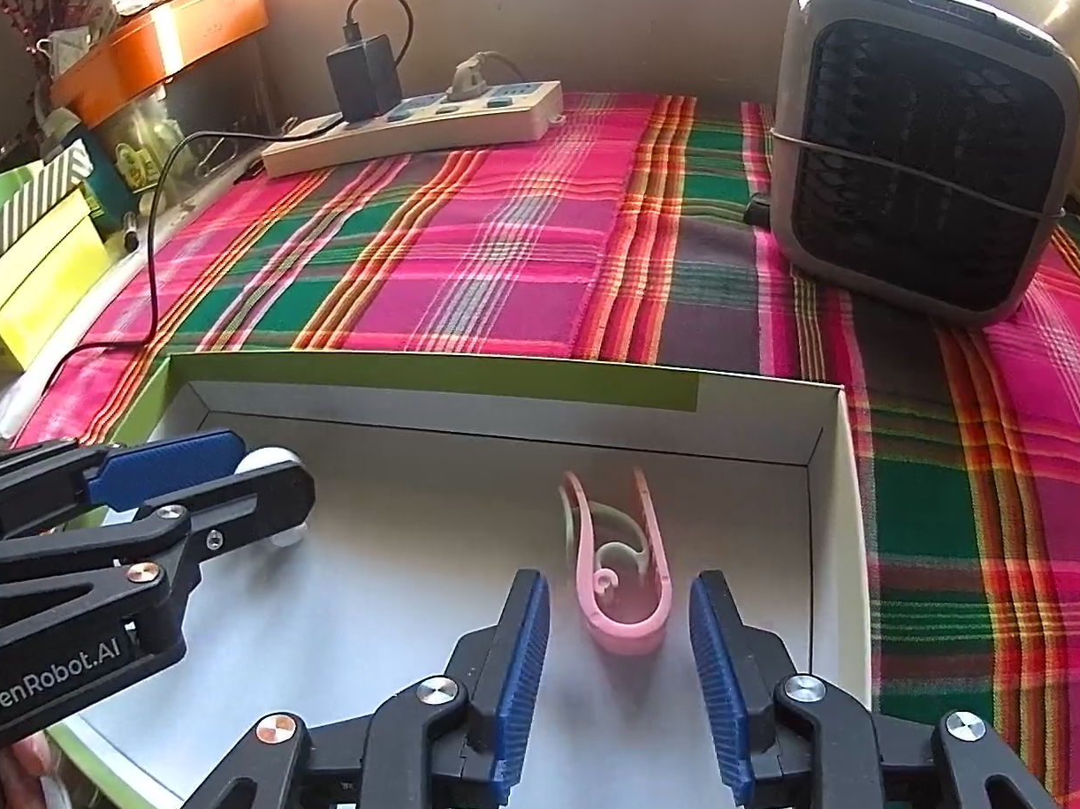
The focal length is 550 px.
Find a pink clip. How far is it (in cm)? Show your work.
Pixel: (619, 577)
Endpoints: (575, 568), (664, 554)
Size in the image = √((664 − 575)² + (568 − 554)²) = 90 px
Physical size ≈ 2.1 cm
Depth = focal length × physical size ÷ size in the image = 550 × 2.1 ÷ 90 = 12.8 cm
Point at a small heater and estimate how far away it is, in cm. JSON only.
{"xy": [929, 118], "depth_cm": 13.5}
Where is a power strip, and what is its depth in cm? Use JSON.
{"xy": [502, 115], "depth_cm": 30.9}
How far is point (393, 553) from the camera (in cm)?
14.7
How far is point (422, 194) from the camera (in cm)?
28.3
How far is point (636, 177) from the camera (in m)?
0.279
